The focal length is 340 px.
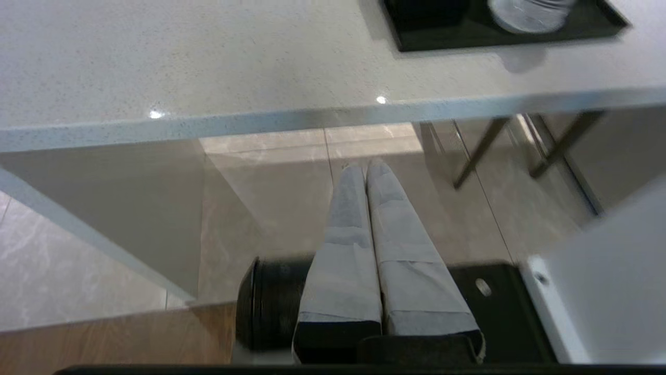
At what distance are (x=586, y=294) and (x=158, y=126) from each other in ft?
1.585

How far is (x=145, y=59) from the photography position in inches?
16.95

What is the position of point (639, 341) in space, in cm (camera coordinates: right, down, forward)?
(25.0, 12.3, 27.6)

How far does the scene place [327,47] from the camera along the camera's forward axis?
1.513ft

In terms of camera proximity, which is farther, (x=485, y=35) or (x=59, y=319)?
(x=59, y=319)

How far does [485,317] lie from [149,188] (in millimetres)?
795

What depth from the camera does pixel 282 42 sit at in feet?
1.511

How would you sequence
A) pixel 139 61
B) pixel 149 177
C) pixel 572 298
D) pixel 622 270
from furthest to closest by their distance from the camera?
1. pixel 149 177
2. pixel 139 61
3. pixel 572 298
4. pixel 622 270

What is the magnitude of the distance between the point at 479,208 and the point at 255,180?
2.977 feet

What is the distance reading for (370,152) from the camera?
1445 mm

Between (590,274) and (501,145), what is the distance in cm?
130.7

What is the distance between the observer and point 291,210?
132.1cm

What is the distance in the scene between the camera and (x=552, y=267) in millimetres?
357

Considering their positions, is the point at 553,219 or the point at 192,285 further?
the point at 553,219

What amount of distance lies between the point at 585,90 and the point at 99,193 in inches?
31.61

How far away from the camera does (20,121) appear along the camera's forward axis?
37.4 centimetres

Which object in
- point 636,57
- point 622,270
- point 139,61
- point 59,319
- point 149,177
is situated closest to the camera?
point 622,270

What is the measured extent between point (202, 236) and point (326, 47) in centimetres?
99.9

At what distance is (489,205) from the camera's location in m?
1.356

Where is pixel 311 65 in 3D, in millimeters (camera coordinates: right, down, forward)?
(-29, -164, 440)

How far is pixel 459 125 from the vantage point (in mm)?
1521

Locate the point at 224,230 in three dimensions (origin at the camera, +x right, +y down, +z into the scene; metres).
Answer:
(-0.412, 0.148, 1.272)
